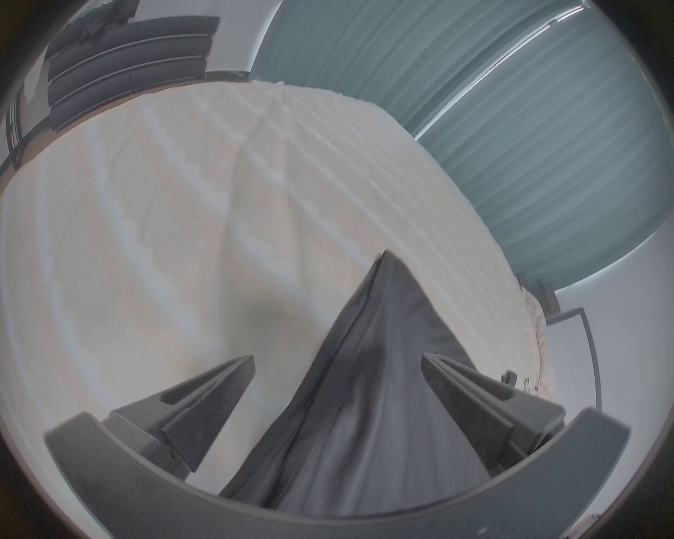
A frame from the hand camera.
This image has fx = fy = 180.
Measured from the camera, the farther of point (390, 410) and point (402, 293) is point (402, 293).
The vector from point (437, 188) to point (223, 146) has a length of 23.4 in.
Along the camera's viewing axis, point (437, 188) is 20.3 in out.
